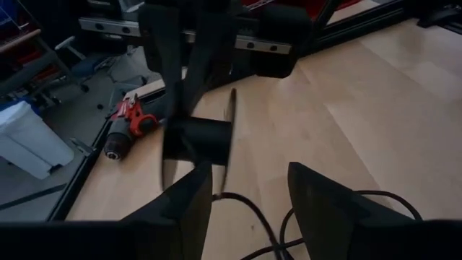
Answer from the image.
Question: Quick check: fingertips to the point at (198, 140), along the approach axis, how far? A rough figure will do.
Answer: 1 inch more.

Question: Is the point at (198, 140) positioned to the left or right of the gripper in this frame?
Answer: Left for the point at (198, 140).

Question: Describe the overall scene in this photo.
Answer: A light wooden tabletop fills much of the view, with black gripper parts in the foreground and a dark mechanical device reaching over the surface. A black cable curves across the wood, and a red-and-black power tool lies near the left edge. Beyond the table, the floor is visible with a white bin and other clutter.

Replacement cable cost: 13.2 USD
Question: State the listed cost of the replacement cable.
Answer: The replacement cable costs 13.2 USD.

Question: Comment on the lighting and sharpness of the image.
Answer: The image is dim, with some blur on the dark device near the center.

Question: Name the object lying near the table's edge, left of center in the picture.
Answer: A red-and-black power drill

